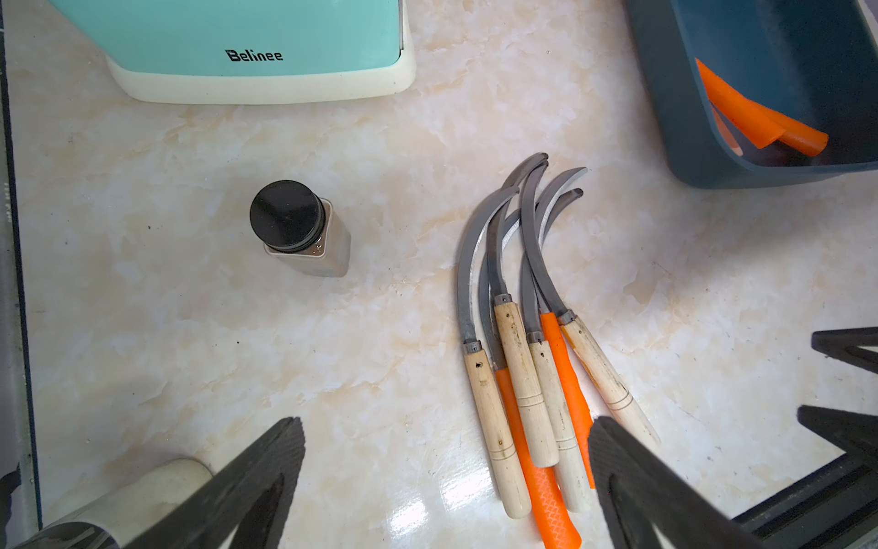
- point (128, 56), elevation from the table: 6 centimetres
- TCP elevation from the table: 19 centimetres
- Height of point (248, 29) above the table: 8 centimetres
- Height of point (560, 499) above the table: 2 centimetres
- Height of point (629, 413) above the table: 2 centimetres
